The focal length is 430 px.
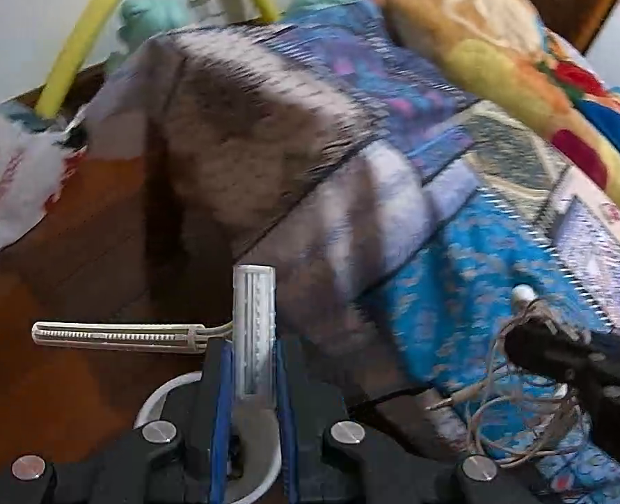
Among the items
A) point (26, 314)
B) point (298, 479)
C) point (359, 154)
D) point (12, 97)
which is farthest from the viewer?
point (12, 97)

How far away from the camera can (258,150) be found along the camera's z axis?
16.72 inches

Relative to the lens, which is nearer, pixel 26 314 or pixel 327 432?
pixel 327 432

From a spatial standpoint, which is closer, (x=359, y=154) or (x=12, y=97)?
(x=359, y=154)

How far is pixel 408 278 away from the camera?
1.313ft

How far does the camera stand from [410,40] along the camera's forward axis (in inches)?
28.50

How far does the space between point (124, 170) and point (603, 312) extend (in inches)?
37.44

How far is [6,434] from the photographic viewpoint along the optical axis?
51.9 centimetres

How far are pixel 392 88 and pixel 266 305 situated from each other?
17.06 inches

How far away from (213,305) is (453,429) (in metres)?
0.518

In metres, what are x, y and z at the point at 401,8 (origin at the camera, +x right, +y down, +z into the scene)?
(0.187, -0.459, 0.711)

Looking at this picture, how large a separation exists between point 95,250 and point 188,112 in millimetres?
456

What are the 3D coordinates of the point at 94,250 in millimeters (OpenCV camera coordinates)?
(-422, -1, 765)

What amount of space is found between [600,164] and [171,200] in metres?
0.736

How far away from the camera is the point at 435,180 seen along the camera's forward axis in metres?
0.438

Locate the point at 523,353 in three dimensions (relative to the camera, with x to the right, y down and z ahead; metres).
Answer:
(0.091, 0.042, 0.161)

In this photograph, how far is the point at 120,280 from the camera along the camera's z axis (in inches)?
29.67

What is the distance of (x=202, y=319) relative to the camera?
766 mm

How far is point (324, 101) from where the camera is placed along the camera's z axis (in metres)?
0.396

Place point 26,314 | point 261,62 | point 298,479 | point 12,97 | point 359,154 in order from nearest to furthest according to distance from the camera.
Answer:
point 298,479 → point 359,154 → point 261,62 → point 26,314 → point 12,97

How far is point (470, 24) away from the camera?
2.301ft

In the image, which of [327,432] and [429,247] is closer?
[327,432]

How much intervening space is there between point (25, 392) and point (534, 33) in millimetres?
1220
